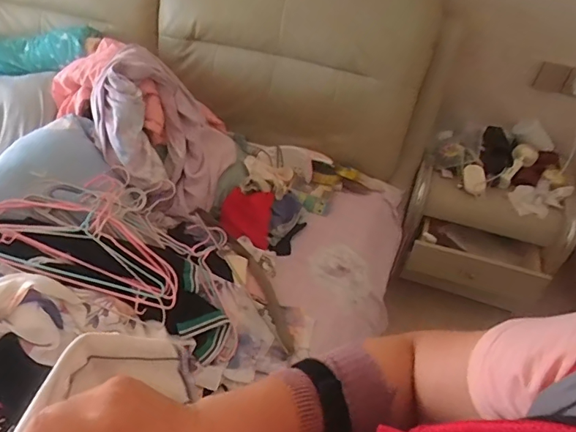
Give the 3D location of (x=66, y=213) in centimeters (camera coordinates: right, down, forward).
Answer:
(-49.1, -0.6, 98.7)

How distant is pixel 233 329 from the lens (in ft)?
3.342

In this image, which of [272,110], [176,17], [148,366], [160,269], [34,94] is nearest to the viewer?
[148,366]

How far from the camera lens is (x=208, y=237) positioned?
1107 millimetres

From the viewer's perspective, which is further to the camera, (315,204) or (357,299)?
(315,204)

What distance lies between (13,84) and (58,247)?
2.308ft

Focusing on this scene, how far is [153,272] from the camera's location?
0.997 m

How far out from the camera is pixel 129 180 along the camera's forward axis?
3.636 ft

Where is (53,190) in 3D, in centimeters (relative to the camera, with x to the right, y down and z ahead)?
(-53.7, -5.8, 101.4)

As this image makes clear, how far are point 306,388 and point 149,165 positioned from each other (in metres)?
0.874

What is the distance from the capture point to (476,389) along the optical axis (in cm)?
33.5

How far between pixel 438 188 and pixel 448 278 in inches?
11.82

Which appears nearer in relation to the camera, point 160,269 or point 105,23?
point 160,269

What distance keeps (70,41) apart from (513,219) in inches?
61.24

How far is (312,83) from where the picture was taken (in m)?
1.472

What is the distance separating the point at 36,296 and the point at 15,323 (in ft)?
0.194

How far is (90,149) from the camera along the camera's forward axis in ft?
3.765

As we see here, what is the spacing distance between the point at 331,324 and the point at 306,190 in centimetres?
46.5

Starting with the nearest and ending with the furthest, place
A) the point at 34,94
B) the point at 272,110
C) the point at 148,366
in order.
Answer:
the point at 148,366
the point at 34,94
the point at 272,110

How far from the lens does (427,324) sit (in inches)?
62.49

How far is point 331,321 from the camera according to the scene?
1.168m

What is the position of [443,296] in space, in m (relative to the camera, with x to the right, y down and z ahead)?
(0.525, 0.274, 1.613)
